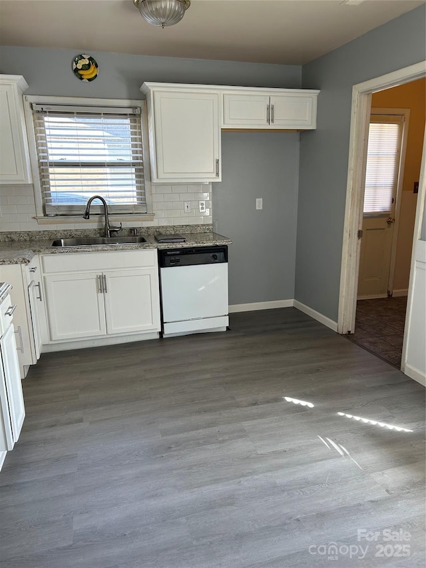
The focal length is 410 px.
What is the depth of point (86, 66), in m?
3.63
